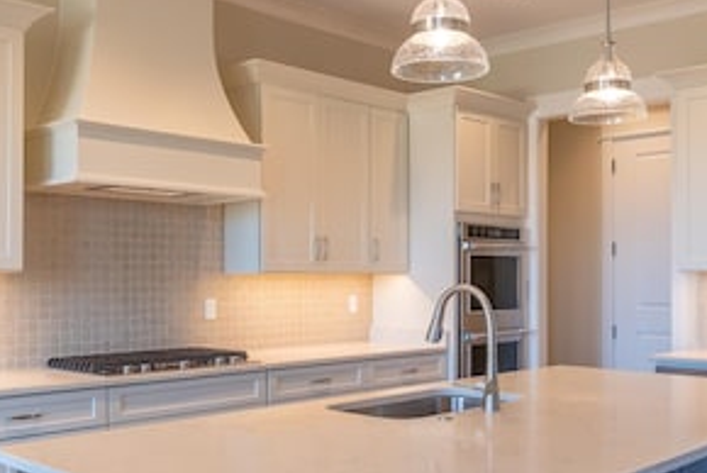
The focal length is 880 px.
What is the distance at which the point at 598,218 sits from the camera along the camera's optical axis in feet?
21.3

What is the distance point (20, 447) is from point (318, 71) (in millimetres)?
3521

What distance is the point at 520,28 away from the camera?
5596 mm

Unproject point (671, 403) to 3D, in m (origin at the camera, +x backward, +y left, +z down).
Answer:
(-2.84, -1.02, 0.54)

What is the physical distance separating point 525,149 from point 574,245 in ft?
4.42

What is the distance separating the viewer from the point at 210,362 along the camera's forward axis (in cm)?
387

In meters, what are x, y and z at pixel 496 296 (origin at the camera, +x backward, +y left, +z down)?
(-5.27, -0.85, 0.36)

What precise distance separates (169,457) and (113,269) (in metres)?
2.27

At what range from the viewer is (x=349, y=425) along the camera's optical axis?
2.41 m

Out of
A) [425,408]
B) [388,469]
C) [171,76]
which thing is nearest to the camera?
[388,469]

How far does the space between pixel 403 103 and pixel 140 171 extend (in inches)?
79.6

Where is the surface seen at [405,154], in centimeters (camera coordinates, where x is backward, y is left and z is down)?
(-527, -31, -49)

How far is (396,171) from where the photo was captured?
17.1ft

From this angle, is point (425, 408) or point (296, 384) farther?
point (296, 384)

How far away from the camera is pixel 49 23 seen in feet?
12.8

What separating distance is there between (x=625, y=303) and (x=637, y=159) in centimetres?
103

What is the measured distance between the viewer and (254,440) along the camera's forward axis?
2.20 meters

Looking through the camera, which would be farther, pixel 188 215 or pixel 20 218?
pixel 188 215

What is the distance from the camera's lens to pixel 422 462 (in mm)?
1955

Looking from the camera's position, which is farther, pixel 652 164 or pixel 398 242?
pixel 652 164

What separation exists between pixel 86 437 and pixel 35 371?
155 centimetres

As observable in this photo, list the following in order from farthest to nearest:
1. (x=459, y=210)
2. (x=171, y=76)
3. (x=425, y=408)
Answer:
(x=459, y=210) → (x=171, y=76) → (x=425, y=408)

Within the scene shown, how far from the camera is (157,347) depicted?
425 cm
